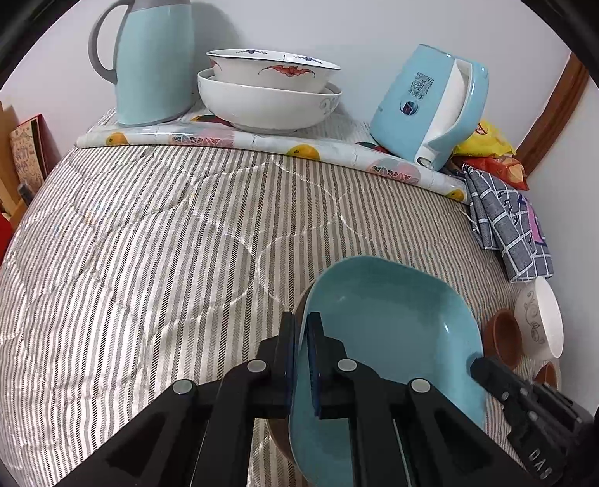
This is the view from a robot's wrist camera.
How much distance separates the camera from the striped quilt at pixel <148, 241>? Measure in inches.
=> approx. 6.9 inches
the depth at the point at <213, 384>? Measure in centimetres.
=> approx. 6.9 centimetres
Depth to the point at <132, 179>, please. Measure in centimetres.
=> approx. 20.7 centimetres
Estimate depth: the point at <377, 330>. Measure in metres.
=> approx. 0.145 metres
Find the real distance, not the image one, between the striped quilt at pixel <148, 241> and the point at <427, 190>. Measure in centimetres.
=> approx. 36.7 centimetres
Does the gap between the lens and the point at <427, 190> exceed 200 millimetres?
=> yes
